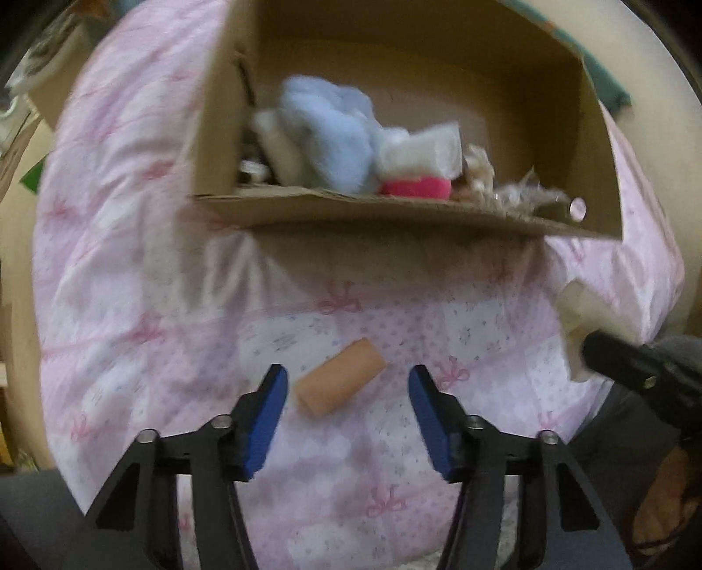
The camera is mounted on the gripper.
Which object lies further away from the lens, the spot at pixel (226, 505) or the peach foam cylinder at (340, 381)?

the peach foam cylinder at (340, 381)

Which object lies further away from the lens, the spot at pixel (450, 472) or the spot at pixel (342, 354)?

the spot at pixel (342, 354)

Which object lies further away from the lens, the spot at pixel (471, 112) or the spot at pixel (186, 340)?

the spot at pixel (471, 112)

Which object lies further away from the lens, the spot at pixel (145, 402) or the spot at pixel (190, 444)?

the spot at pixel (145, 402)

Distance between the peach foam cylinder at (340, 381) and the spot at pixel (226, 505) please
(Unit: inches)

4.0 in

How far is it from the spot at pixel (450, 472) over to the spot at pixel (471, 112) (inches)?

10.5 in

